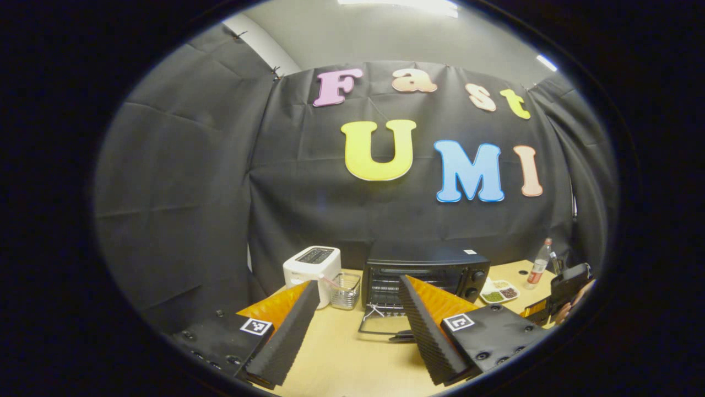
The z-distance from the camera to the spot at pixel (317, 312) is 43.9 centimeters.
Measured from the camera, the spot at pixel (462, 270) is 37.9 centimeters away.
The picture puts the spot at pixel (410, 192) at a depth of 72.4 centimeters.
